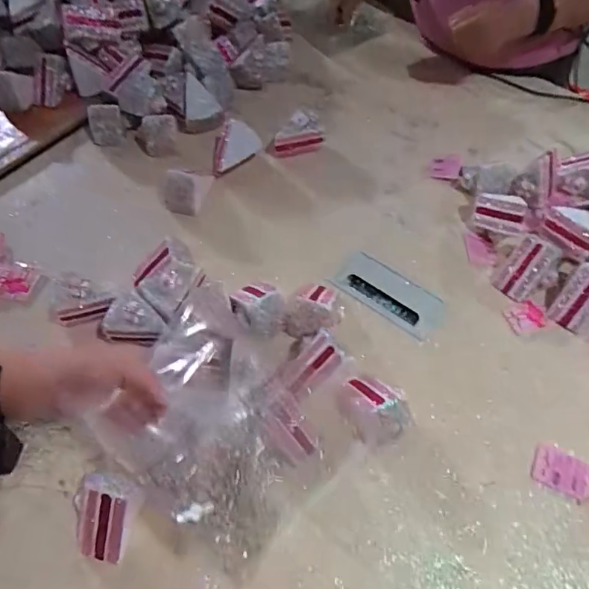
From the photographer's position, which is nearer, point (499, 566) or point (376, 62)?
point (499, 566)

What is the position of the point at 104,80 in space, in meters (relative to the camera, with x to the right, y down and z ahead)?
(-0.350, -0.392, 0.917)

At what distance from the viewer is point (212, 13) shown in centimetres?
100.4

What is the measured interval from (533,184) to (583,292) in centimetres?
18.4

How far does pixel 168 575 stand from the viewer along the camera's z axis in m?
0.55

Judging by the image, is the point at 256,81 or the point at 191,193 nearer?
the point at 191,193

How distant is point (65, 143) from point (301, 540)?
0.77 meters

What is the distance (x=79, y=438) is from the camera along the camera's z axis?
24.32 inches

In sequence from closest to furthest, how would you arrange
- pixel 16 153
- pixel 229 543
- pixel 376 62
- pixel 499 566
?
1. pixel 229 543
2. pixel 499 566
3. pixel 16 153
4. pixel 376 62

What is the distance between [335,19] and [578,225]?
27.82 inches

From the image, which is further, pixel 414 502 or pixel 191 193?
pixel 191 193

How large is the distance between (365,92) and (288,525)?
0.78 meters

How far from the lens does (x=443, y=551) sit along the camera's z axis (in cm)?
54.9

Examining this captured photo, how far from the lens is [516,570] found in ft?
1.75

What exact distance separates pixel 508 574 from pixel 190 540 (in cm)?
34.8

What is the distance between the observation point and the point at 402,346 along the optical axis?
68.1cm

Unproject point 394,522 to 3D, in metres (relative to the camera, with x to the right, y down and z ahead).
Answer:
(0.113, 0.258, 0.566)

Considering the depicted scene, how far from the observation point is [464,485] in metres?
0.58

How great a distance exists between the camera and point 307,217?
850 millimetres

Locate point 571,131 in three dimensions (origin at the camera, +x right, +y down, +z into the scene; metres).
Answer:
(0.476, -0.280, 0.858)

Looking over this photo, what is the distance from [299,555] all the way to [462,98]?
0.83 meters

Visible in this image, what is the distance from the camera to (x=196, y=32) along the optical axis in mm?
958

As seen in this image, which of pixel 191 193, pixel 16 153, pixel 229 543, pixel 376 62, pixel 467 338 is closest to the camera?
pixel 229 543
